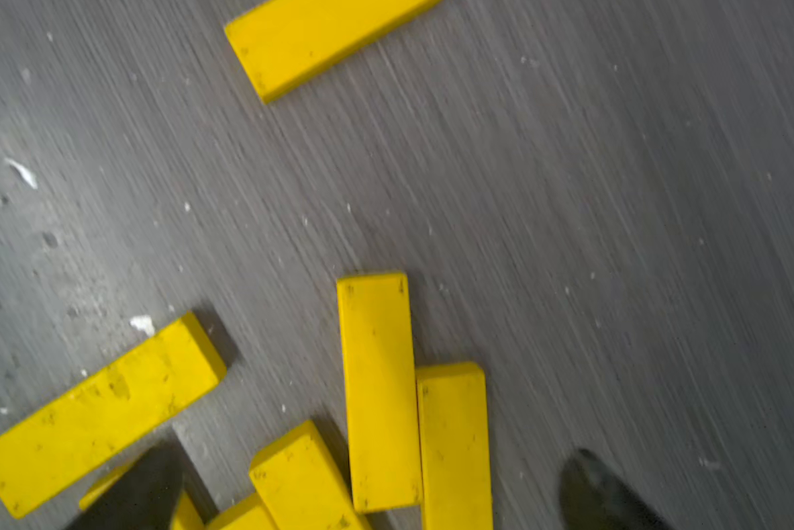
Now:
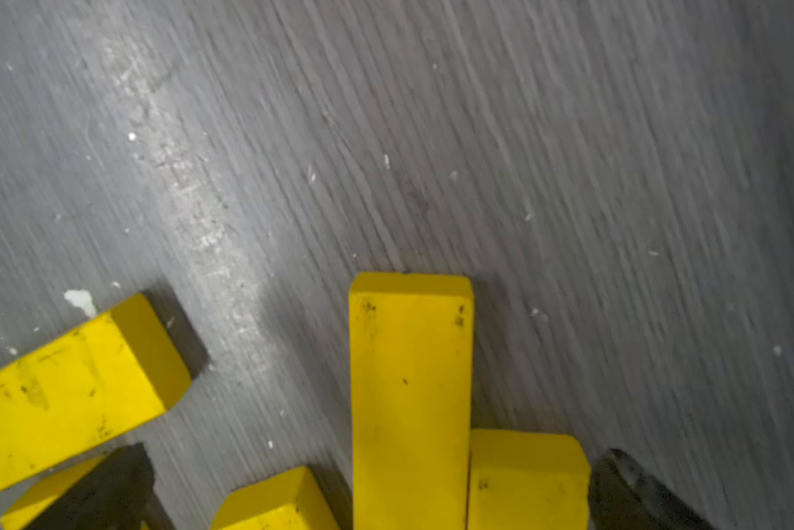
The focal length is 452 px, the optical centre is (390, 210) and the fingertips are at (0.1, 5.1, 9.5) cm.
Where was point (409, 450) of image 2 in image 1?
[381, 377]
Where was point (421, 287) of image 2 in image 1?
[377, 275]
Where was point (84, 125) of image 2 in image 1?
[153, 203]
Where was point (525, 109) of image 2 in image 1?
[421, 174]
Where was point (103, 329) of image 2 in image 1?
[176, 330]
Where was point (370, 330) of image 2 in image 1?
[351, 304]
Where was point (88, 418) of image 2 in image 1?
[161, 399]
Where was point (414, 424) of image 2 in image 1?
[382, 360]
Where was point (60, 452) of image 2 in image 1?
[135, 431]
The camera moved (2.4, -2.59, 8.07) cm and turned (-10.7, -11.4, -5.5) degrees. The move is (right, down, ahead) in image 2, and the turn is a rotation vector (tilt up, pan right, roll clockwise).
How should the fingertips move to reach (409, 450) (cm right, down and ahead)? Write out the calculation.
Match in image 1: (381, 377)
Lens distortion: small
Without the rotation = (381, 377) rotated by (10.7, 11.4, 5.5) degrees = (459, 290)
Parallax in y = 290 − 450 = -160 px
Pixels from centre = 290 − 210 = 80 px
Depth = (focal length × move down − pixels from centre × move ahead) ÷ parallax = (452 × (-2.59) − 80 × 8.07) ÷ (-160) = (-1170.68 − 645.6) ÷ (-160) = -1816.28 ÷ (-160) = 11.4 cm
Right of the camera ≈ 0.5 cm
Down from the camera ≈ 5.7 cm
From the fingertips = (right, down, depth) − fingertips = (0.5, 5.7, 11.4) − (0.1, 5.1, 9.5) = (0.4, 0.6, 1.9) cm
Is that point where the fingertips would close? maybe
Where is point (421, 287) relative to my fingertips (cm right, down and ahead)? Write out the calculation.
Match in image 1: (377, 275)
Lens distortion: small
Without the rotation = (377, 275) rotated by (10.7, 11.4, 5.5) degrees = (465, 193)
Parallax in y = 193 − 287 = -94 px
Pixels from centre = 193 − 210 = -17 px
Depth = (focal length × move down − pixels from centre × move ahead) ÷ parallax = (452 × (-2.59) − (-17) × 8.07) ÷ (-94) = (-1170.68 − (-137.19)) ÷ (-94) = -1033.49 ÷ (-94) = 11.0 cm
Right of the camera = (x − centre x) × depth ÷ focal length = (421 − 390) × 11.0 ÷ 452 = 0.8 cm
Down from the camera = (y − centre y) × depth ÷ focal length = (287 − 210) × 11.0 ÷ 452 = 1.9 cm
From the fingertips = (right, down, depth) − fingertips = (0.8, 1.9, 11.0) − (0.1, 5.1, 9.5) = (0.7, -3.2, 1.5) cm
Is that point where the fingertips would close? no
